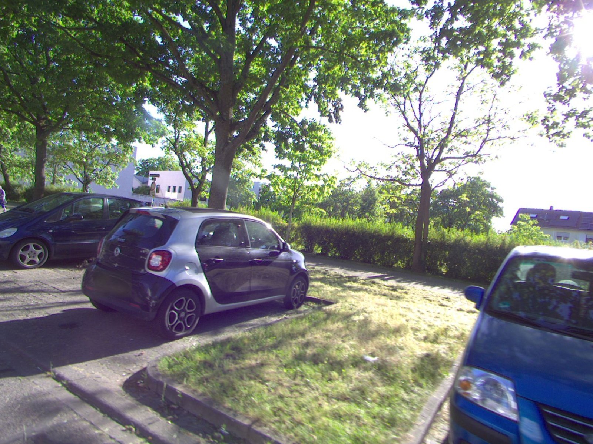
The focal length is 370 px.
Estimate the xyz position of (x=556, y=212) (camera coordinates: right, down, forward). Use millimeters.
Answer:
(43393, -1480, 59572)

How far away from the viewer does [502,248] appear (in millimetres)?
13451

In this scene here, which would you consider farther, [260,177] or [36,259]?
[260,177]

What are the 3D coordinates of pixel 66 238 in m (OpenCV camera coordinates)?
(-4.86, 0.35, 7.91)

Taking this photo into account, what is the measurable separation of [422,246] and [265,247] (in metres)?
11.1

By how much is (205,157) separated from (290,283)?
1593 centimetres

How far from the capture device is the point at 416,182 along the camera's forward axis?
14.8 metres

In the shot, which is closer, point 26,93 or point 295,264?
point 295,264

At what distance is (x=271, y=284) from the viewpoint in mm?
5716

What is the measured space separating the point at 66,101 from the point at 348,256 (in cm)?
1344

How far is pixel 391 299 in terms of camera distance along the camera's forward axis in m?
7.83

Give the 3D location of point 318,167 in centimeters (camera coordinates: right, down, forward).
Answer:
(114, -269, 1861)

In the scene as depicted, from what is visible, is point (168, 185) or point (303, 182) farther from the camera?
point (168, 185)

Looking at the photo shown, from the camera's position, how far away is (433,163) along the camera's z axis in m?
14.1

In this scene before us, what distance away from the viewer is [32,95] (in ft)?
60.8

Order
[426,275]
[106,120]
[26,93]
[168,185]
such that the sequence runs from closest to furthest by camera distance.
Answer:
1. [426,275]
2. [106,120]
3. [26,93]
4. [168,185]

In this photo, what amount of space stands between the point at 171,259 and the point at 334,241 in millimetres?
14201

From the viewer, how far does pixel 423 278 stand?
1363 cm

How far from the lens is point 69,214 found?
8.07 m

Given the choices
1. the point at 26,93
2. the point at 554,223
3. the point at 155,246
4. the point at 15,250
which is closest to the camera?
the point at 155,246

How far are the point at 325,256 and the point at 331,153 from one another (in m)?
5.15

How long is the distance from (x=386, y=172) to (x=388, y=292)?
24.8 feet

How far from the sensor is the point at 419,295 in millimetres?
9226
